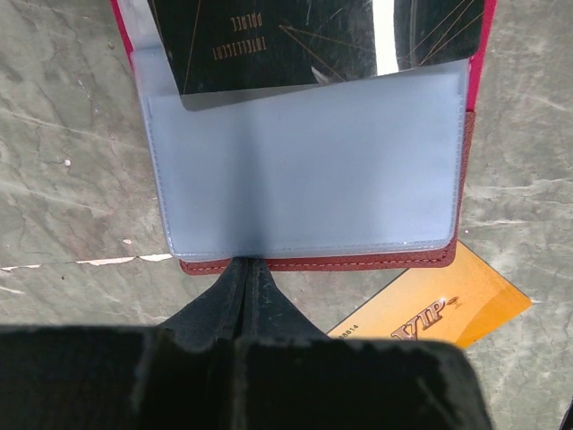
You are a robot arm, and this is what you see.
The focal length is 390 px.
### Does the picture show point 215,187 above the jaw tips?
yep

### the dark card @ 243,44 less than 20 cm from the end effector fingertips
yep

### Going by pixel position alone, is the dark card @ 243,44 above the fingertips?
yep

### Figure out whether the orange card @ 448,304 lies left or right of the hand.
right

